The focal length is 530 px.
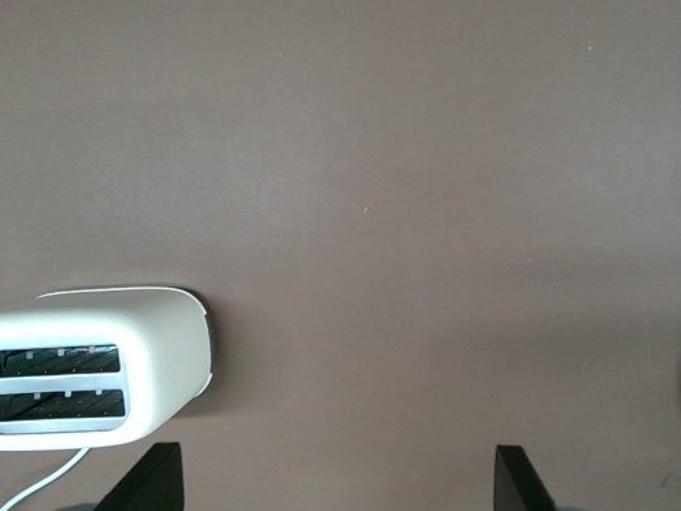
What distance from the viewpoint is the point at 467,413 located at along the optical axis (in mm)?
616

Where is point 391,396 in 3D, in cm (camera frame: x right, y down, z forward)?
(6.0, 16.8, 62.2)

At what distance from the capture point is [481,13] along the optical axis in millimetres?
585

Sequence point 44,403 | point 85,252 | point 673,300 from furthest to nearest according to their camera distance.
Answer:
point 85,252
point 673,300
point 44,403

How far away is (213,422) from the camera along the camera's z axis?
0.643 m

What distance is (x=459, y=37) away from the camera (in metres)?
0.589

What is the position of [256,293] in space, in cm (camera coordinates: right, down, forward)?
(-9.7, 4.5, 62.8)

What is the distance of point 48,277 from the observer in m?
0.647

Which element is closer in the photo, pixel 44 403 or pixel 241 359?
pixel 44 403

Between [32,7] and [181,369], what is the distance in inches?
17.49

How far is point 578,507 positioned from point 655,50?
53.8 centimetres

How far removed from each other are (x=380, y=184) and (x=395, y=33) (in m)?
0.167

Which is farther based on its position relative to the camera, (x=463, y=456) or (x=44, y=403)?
(x=463, y=456)

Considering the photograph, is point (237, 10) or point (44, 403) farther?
point (237, 10)

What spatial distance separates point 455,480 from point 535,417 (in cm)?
12.2

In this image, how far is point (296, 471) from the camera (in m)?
0.638

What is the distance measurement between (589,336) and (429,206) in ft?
0.793

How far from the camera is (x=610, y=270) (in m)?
0.592

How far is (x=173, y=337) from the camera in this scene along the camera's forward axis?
20.97 inches

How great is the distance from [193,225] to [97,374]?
0.199 metres

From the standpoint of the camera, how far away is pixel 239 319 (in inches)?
24.87

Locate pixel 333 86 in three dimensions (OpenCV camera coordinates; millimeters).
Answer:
(-7, -189, 605)

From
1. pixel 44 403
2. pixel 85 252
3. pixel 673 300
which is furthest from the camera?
pixel 85 252
